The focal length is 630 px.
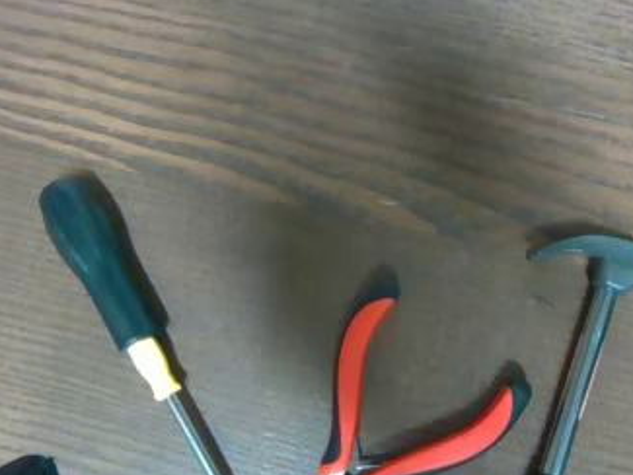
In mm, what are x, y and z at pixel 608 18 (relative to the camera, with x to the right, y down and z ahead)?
(141, -106, 298)

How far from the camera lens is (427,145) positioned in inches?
11.21

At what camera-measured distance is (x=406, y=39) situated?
0.30m

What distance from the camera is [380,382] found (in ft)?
0.84

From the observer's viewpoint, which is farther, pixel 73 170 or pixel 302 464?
pixel 73 170

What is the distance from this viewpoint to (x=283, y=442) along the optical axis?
0.830ft

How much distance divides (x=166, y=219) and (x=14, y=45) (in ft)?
0.37

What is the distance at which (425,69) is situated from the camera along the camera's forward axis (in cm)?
29.5

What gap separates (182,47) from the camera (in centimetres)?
30.4

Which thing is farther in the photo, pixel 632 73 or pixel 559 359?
pixel 632 73

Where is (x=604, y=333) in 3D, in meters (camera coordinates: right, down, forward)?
(0.121, 0.040, 0.255)

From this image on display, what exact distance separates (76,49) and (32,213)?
8.0 cm

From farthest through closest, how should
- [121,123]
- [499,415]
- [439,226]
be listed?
[121,123]
[439,226]
[499,415]

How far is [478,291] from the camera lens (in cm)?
26.6

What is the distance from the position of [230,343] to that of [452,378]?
0.306ft

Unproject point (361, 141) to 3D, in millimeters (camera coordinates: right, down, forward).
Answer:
(21, -43, 287)

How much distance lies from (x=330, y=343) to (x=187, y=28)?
16.2 cm

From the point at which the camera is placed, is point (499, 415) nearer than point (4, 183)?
Yes

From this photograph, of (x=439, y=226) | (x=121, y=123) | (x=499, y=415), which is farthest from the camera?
(x=121, y=123)

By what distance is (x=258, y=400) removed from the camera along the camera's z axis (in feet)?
0.85

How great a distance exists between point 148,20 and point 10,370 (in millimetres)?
168

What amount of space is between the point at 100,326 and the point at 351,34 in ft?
0.57

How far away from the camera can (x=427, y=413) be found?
0.25 m
